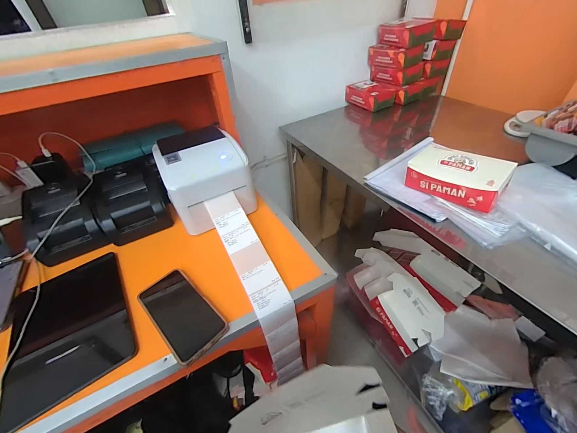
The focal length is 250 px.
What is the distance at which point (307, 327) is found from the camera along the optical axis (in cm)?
54.2

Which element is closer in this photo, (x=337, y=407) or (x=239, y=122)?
(x=337, y=407)

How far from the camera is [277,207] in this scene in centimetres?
120.6

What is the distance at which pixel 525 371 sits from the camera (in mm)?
881

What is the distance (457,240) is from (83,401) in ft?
2.379

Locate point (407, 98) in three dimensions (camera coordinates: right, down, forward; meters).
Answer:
(0.473, -0.471, 1.010)

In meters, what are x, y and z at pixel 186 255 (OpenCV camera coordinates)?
(-0.240, 0.093, 0.597)

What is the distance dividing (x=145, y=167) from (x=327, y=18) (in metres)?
0.820

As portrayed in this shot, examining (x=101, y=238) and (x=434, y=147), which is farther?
(x=434, y=147)

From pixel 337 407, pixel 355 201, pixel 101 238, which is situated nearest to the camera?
pixel 337 407

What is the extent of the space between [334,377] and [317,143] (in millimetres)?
663

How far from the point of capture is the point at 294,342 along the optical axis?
0.498m

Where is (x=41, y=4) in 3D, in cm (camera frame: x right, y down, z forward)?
(-161.8, -139.3, 166.2)

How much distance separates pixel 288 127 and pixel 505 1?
0.853 metres

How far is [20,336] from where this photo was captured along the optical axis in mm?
407

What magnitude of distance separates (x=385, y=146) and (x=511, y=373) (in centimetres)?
97.7

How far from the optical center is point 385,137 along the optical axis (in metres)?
1.134

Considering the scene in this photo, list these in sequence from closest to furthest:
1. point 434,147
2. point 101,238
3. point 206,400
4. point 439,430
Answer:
point 101,238
point 434,147
point 206,400
point 439,430

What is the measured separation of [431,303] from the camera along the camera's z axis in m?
1.042

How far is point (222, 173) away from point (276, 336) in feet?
1.052

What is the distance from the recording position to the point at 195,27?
0.734 metres

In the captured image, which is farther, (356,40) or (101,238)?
(356,40)

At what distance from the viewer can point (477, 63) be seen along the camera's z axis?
3.338ft
